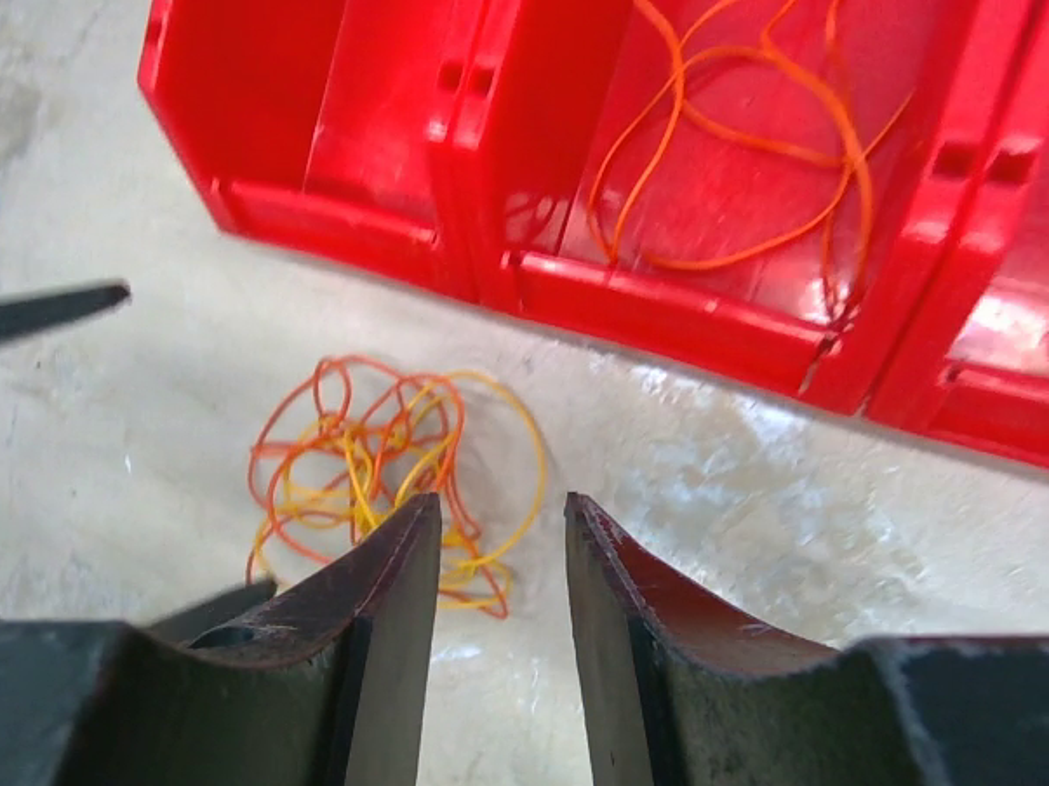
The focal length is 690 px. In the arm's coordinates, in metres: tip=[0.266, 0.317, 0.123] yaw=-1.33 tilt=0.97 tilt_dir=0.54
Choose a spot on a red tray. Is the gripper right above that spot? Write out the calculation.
Red tray: at (440, 112)
Where the gripper would land: (621, 486)
Offset right in the image ≈ -0.027 m
Offset up in the image ≈ 0.103 m
Image right, in the arm's axes = (cos(yaw), sin(yaw)) = (cos(-1.33), sin(-1.33)) = (0.238, -0.971)
Image up, in the arm's axes = (-sin(yaw), cos(yaw)) = (0.971, 0.238)
Move = offset right × image right + offset up × image up = -0.027 × (0.238, -0.971) + 0.103 × (0.971, 0.238) = (0.094, 0.051) m
Goal = tip + move = (0.266, 0.317) + (0.094, 0.051) = (0.360, 0.368) m
Distance to move = √(0.094² + 0.051²) = 0.107 m
Lined up (within 0.02 m)? 0.107 ≥ 0.02, so no
